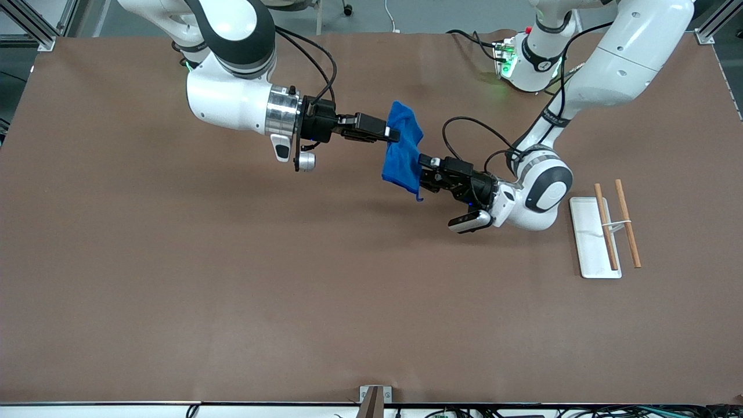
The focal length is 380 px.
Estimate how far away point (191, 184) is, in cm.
118.8
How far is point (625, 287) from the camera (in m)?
1.052
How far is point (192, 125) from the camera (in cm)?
125.7
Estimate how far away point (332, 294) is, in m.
1.060
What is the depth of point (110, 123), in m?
1.275
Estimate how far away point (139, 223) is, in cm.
114.6
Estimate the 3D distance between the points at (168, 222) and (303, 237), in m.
0.418
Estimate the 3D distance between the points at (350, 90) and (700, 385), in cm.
128.7
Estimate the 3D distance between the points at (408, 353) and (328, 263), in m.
0.328
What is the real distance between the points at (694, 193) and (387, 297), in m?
0.988
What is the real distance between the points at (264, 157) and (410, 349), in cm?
73.3
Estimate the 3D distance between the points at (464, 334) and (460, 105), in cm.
73.4
